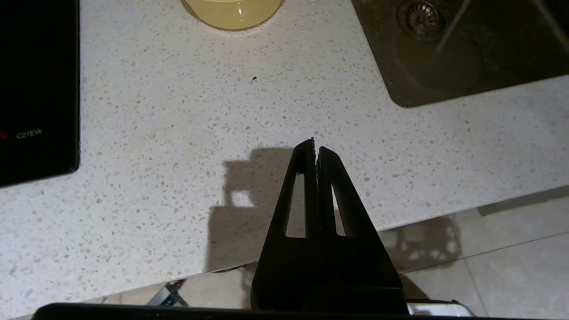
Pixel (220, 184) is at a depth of 249mm.
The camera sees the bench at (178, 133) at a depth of 263mm.
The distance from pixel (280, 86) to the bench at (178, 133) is 105mm.
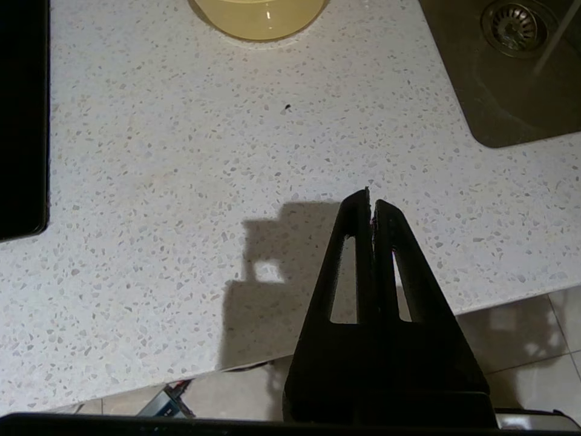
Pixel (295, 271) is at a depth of 246mm.
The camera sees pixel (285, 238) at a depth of 253mm.
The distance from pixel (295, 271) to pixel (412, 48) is 192mm.
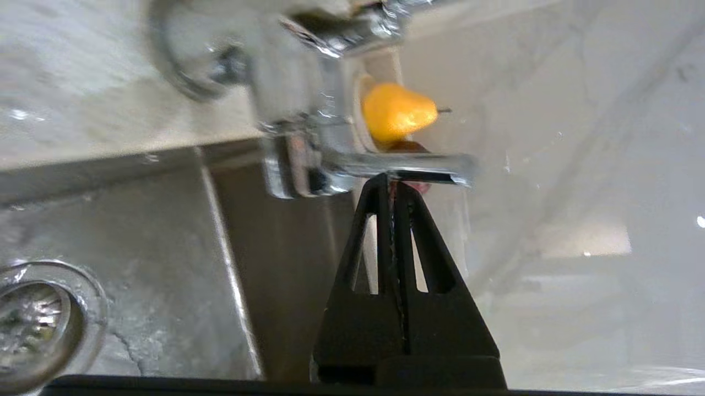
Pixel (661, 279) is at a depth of 486mm.
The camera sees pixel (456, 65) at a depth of 512mm.
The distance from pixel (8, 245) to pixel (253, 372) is 363mm.
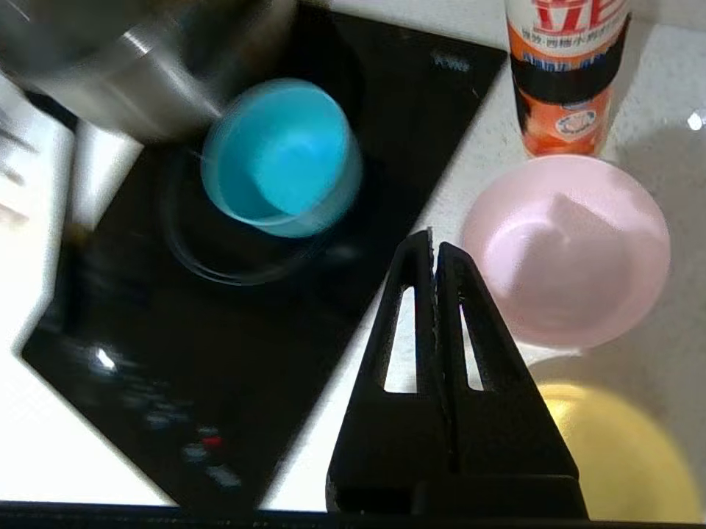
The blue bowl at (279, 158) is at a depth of 405mm.
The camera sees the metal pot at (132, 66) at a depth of 344mm.
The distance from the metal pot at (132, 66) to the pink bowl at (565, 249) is 325mm.
